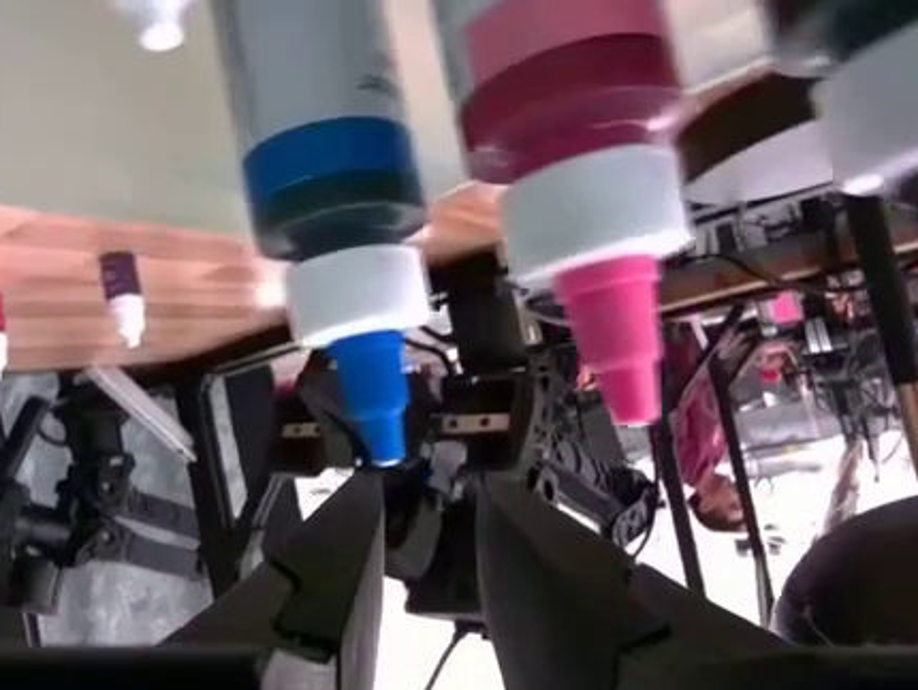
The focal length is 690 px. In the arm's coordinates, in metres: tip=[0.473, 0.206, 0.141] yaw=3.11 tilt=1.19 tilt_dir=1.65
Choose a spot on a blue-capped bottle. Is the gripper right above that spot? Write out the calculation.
Blue-capped bottle: at (327, 191)
Spot straight below the gripper: above the image
Gap right in the image: about -0.003 m
Gap up in the image: about -0.009 m
Image right, in the arm's axes = (cos(yaw), sin(yaw)) = (cos(3.11), sin(3.11)) = (-1.000, 0.032)
Image up, in the arm's axes = (-sin(yaw), cos(yaw)) = (-0.032, -1.000)
Move = gap right * image right + gap up * image up = -0.003 * (-1.000, 0.032) + (-0.009) * (-0.032, -1.000) = (0.003, 0.009) m
Target = tip + move = (0.473, 0.206) + (0.003, 0.009) = (0.476, 0.215) m
Distance to move = sqrt(0.003^2 + 0.009^2) = 0.009 m
Lined up (within 0.02 m)? 0.009 < 0.02, so yes
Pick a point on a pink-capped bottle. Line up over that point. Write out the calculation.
Pink-capped bottle: at (586, 157)
Spot straight below the gripper: above the image
Gap right in the image: about 0.034 m
Gap up in the image: about 0.015 m, ignoring height (the point only appears below the landing spot because of the viewpoint)
Image right, in the arm's axes = (cos(yaw), sin(yaw)) = (cos(3.11), sin(3.11)) = (-1.000, 0.032)
Image up, in the arm's axes = (-sin(yaw), cos(yaw)) = (-0.032, -1.000)
Move = gap right * image right + gap up * image up = 0.034 * (-1.000, 0.032) + 0.015 * (-0.032, -1.000) = (-0.034, -0.014) m
Target = tip + move = (0.473, 0.206) + (-0.034, -0.014) = (0.439, 0.192) m
Distance to move = sqrt((-0.034)^2 + (-0.014)^2) = 0.037 m
Lined up before moving (within 0.02 m)? 0.037 >= 0.02, so no
